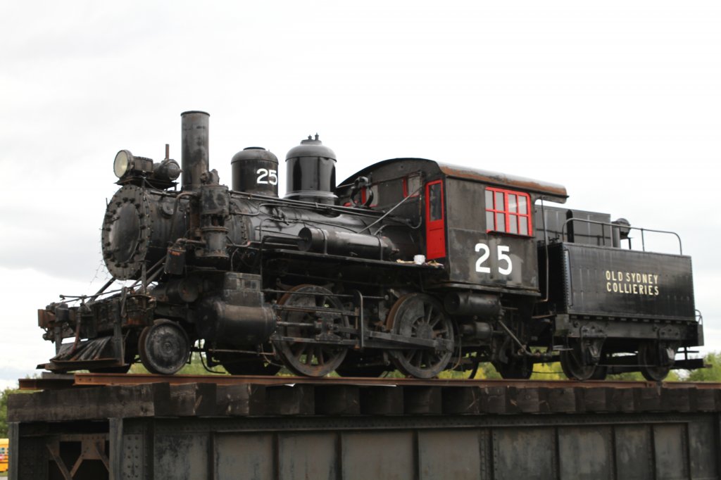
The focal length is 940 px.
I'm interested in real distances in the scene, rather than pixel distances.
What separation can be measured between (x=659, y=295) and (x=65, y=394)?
36.8 feet

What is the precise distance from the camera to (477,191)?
49.7ft

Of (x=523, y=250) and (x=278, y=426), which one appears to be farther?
(x=523, y=250)

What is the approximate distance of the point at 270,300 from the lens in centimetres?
1366

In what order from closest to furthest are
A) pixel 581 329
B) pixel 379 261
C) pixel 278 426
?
pixel 278 426 → pixel 379 261 → pixel 581 329

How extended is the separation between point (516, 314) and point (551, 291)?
774mm

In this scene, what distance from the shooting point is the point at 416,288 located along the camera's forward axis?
14.9 metres

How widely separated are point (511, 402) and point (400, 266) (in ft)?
8.48

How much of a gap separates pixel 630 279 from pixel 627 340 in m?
1.28

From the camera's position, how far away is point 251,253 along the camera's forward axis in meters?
13.0

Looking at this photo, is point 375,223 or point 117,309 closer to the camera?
point 117,309

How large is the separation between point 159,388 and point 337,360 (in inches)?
156

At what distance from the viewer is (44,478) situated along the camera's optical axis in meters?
12.0

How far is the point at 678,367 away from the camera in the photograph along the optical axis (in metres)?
18.3

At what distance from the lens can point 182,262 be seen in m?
12.1

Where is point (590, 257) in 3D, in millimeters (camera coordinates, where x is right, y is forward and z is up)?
(4079, 16641, -306)

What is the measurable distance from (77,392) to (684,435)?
389 inches

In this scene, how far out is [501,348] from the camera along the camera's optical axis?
16031 mm

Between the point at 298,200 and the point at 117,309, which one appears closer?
the point at 117,309

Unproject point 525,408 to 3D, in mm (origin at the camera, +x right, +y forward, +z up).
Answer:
(2334, 13258, -2384)

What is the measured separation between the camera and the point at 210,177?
12.6 metres

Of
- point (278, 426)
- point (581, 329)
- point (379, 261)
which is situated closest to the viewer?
point (278, 426)

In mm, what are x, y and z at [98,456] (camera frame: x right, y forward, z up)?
(-3015, 10781, -2489)
